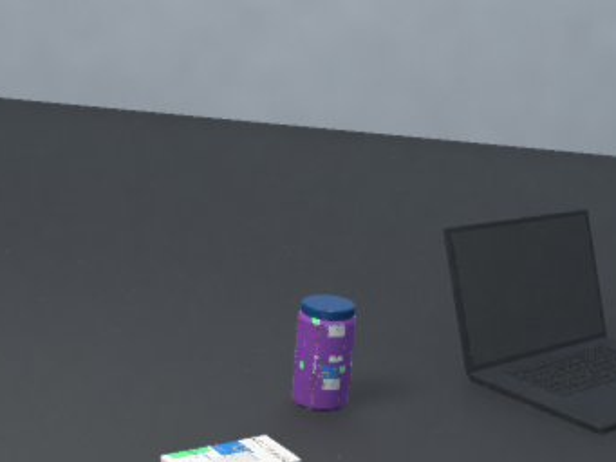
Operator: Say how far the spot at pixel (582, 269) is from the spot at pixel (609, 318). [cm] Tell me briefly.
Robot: I get 22 centimeters.
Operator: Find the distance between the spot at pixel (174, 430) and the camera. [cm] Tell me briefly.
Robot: That's 141 centimeters.
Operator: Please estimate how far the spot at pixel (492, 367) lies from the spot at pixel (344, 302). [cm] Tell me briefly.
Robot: It comes to 32 centimeters.
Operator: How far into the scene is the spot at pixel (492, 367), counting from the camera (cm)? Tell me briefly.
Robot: Maybe 171 centimeters.
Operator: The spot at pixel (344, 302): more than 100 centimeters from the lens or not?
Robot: Yes.
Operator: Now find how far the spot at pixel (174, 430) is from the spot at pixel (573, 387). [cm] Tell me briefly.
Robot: 61 centimeters or so.
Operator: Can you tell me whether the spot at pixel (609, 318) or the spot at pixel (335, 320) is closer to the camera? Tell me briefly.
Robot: I'd say the spot at pixel (335, 320).
